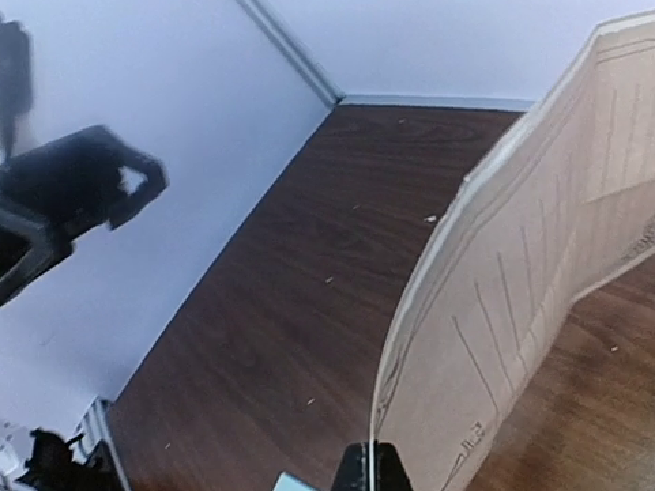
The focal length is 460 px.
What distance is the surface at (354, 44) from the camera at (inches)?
26.6
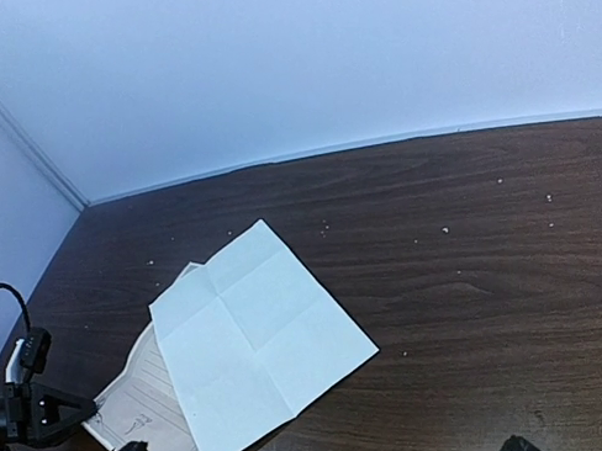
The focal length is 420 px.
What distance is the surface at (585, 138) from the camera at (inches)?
15.5
